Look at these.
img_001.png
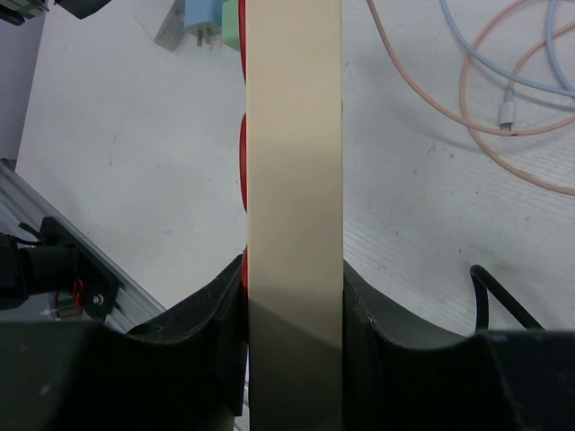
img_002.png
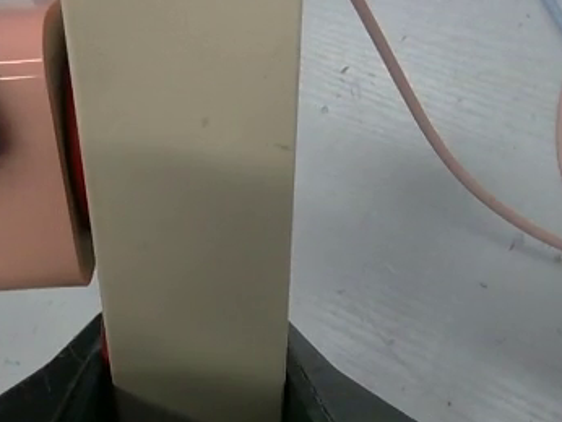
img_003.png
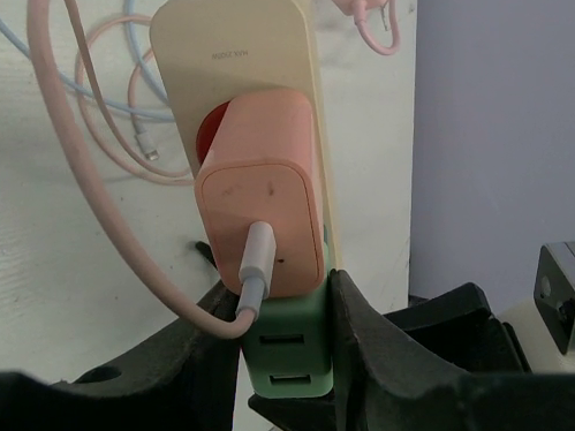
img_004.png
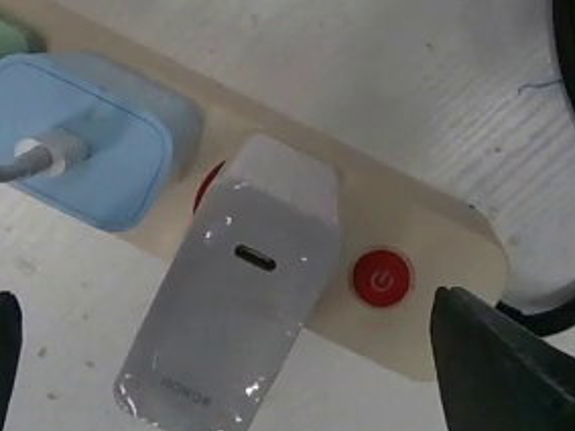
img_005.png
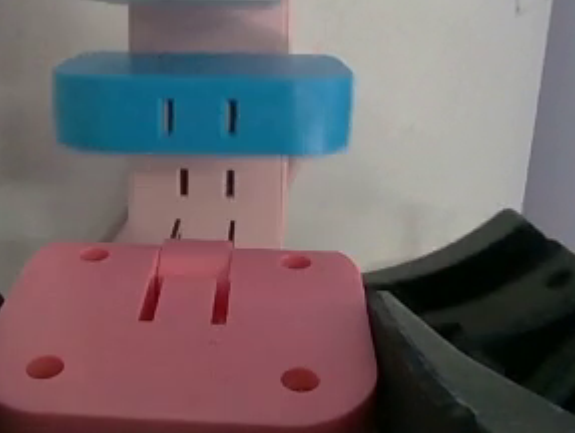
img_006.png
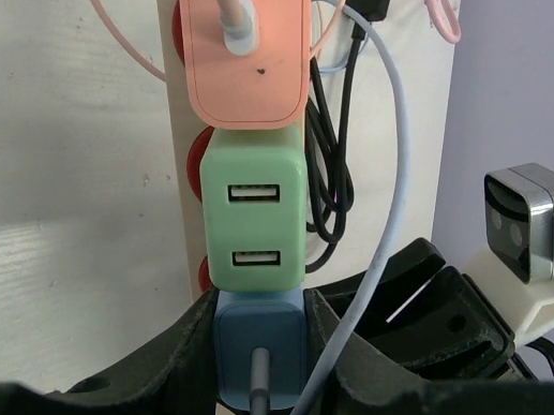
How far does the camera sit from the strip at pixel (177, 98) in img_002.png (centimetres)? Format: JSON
{"value_cm": 8.3}
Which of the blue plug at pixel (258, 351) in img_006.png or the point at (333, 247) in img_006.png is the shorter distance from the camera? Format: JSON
{"value": "blue plug at pixel (258, 351) in img_006.png"}
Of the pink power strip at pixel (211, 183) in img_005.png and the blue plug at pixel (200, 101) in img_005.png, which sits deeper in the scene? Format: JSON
{"value": "pink power strip"}
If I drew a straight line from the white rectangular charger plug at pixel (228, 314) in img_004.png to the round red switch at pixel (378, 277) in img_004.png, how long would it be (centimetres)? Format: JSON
{"value_cm": 6.6}
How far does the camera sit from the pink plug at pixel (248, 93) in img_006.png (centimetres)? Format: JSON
{"value_cm": 9.8}
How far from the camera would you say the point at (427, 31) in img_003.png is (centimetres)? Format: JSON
{"value_cm": 62.9}
